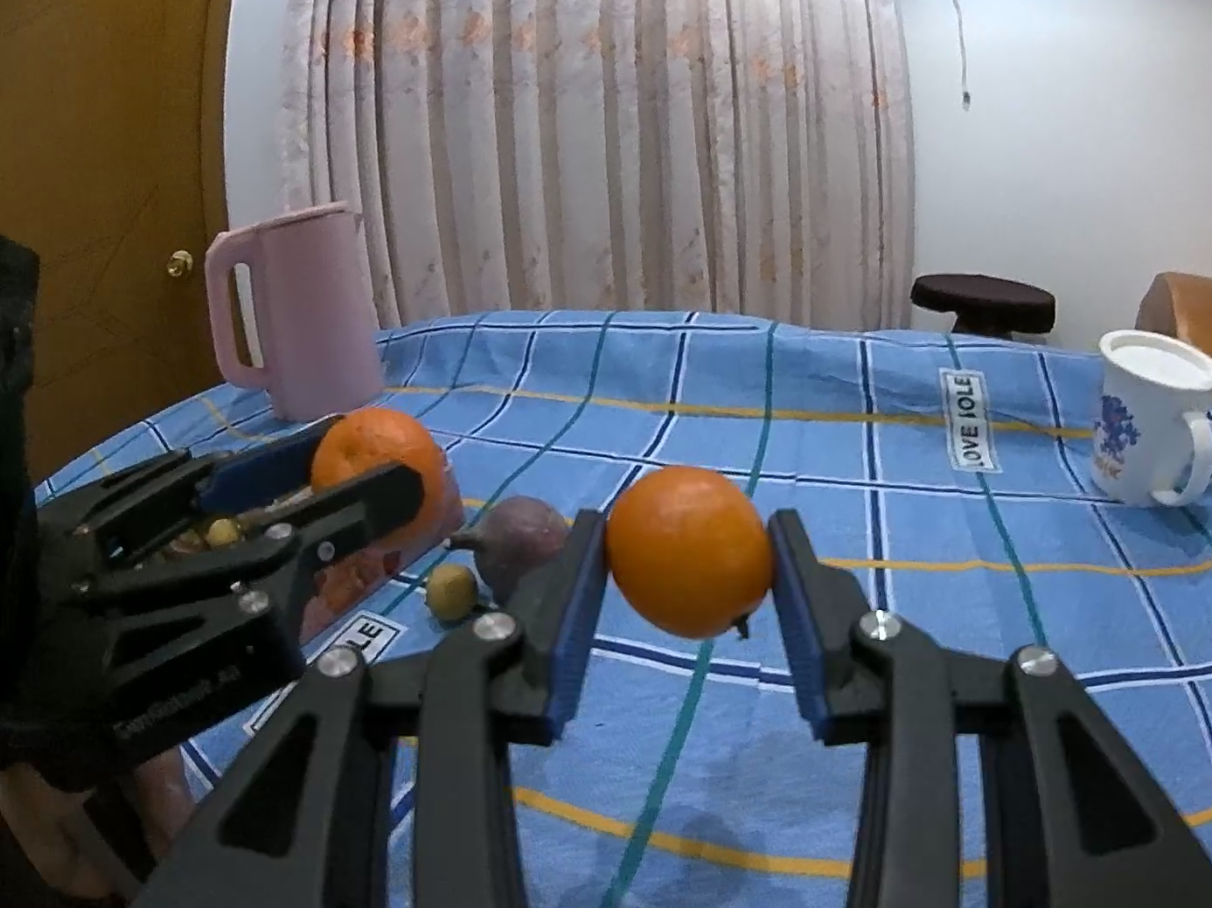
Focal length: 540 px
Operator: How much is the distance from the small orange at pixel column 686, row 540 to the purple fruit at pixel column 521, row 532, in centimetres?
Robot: 14.4
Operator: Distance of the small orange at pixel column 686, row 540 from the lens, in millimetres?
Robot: 104
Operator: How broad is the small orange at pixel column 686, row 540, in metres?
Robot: 0.034
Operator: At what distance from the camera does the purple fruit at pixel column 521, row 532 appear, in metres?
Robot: 0.225
